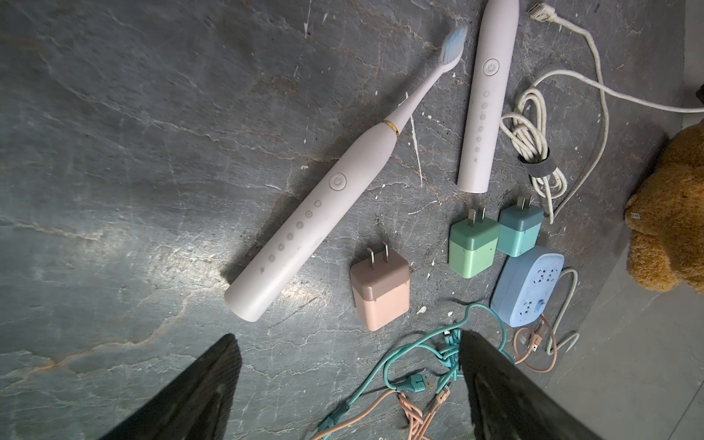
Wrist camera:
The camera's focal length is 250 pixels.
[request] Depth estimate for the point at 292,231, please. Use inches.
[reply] The depth is 5.5 in.
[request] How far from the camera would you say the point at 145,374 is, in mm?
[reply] It's about 142 mm away.
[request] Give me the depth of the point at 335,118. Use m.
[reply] It's about 0.152 m away.
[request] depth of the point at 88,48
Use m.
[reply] Estimated at 0.096 m.
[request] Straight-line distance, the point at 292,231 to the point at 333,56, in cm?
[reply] ~9.6 cm
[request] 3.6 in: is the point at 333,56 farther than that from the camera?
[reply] Yes.
